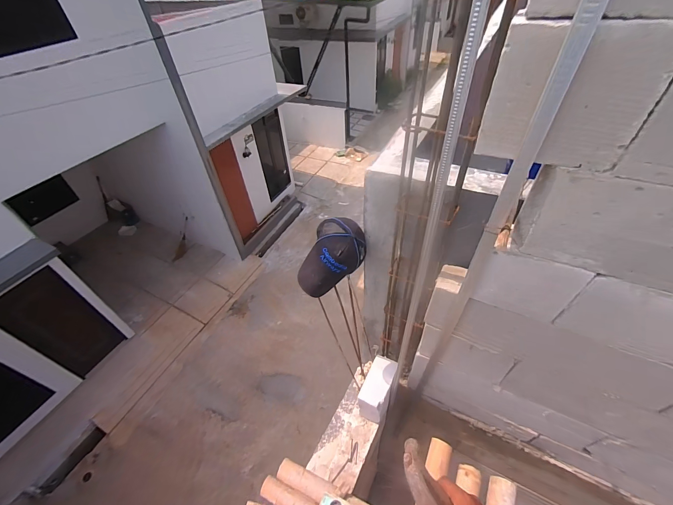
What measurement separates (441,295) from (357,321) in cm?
58.9

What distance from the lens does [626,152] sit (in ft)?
1.559

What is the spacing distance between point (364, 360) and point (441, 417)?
464 mm

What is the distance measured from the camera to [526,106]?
0.493 metres

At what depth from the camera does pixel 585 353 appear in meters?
0.777

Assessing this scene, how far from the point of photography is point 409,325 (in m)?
0.895

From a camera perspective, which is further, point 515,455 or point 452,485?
point 515,455

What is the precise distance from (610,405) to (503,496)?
1.442ft

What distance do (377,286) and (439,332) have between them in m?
0.313

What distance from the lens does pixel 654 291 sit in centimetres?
58.8

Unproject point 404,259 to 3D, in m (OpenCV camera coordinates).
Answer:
(0.230, 0.024, 1.014)

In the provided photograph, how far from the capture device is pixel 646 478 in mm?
1035

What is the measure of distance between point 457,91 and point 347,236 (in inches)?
22.25

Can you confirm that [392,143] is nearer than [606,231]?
No

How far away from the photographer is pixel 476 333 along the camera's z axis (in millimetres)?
910

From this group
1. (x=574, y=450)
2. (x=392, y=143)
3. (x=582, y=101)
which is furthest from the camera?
(x=574, y=450)

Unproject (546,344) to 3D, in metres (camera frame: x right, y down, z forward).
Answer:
(0.567, 0.247, 0.823)

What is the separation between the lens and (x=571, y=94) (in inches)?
18.00

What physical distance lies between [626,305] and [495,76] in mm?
540

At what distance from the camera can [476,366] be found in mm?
1032

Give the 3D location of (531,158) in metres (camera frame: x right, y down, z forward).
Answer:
(0.334, -0.159, 0.525)

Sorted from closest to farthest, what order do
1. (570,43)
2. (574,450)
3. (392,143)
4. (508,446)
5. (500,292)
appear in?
(570,43) → (500,292) → (392,143) → (574,450) → (508,446)

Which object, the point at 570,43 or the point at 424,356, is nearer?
the point at 570,43
